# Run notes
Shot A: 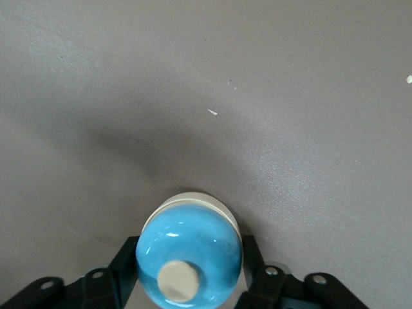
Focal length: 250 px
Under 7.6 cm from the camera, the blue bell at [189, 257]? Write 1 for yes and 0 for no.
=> 0
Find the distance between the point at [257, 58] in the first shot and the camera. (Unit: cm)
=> 15.6
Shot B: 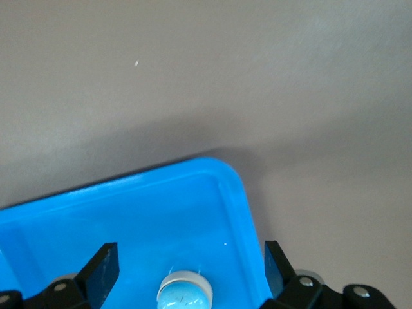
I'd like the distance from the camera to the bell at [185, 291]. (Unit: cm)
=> 26.6
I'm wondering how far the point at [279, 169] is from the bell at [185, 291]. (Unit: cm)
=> 16.5
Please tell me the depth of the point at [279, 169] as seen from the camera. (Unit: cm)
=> 25.5
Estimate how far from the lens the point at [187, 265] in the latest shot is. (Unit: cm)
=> 28.7
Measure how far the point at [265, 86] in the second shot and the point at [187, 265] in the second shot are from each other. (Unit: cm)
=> 21.5
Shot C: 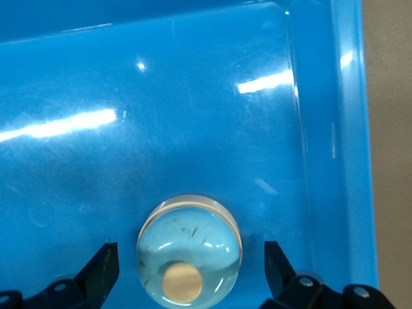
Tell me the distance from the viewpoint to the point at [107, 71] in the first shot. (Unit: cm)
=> 15.7
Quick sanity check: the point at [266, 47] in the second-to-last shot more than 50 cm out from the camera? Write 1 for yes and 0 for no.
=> 0
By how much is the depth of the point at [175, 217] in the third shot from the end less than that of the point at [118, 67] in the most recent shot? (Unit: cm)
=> 2.1
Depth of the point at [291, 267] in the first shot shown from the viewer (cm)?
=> 15.8
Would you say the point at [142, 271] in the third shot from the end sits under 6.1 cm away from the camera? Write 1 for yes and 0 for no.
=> 0
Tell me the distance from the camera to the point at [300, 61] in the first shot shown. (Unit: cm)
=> 15.6
